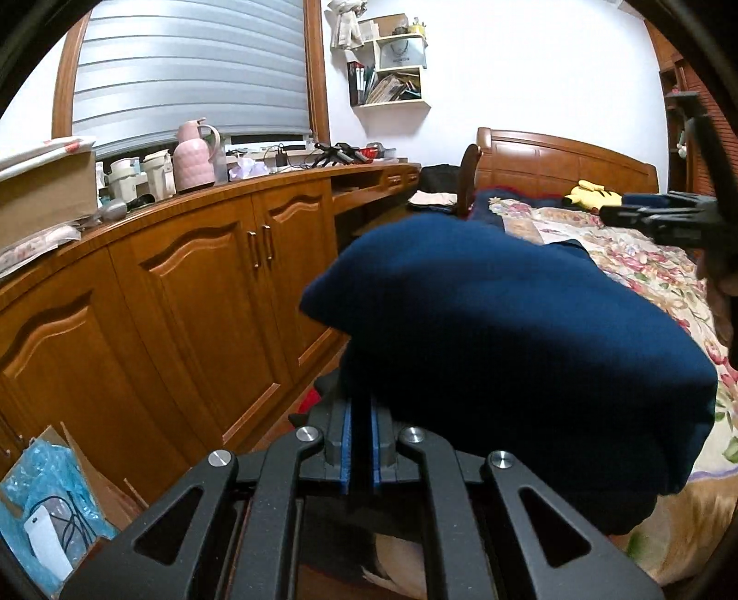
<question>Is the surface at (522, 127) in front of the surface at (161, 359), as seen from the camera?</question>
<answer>Nope</answer>
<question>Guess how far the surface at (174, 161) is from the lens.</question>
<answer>About 61.2cm</answer>
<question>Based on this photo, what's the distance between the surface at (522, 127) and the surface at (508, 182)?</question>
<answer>About 41.8cm</answer>
